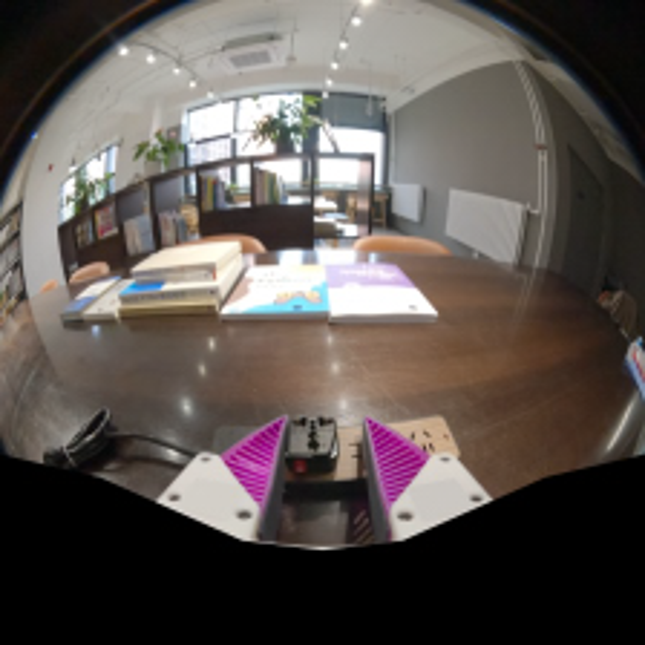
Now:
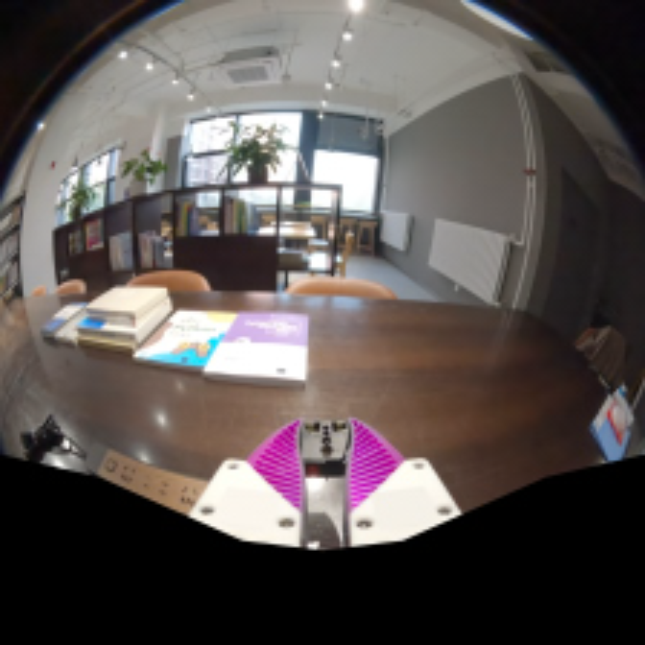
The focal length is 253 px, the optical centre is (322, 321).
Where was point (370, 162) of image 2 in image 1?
[375, 137]
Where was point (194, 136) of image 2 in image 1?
[193, 124]
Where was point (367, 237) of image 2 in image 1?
[378, 209]
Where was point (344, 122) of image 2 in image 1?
[346, 100]
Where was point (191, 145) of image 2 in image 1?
[191, 133]
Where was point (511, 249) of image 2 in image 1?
[528, 216]
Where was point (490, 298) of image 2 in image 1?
[511, 262]
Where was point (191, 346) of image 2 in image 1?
[295, 295]
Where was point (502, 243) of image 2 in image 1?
[519, 211]
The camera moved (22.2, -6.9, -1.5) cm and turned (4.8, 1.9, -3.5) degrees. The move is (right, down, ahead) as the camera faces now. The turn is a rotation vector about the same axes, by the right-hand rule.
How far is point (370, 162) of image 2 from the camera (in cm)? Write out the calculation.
Same point in image 1: (375, 137)
Lens distortion: too large to triangulate
Depth ≈ 543.6 cm
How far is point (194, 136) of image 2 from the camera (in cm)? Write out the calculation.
Same point in image 1: (193, 124)
Lens distortion: too large to triangulate
Depth ≈ 467.0 cm
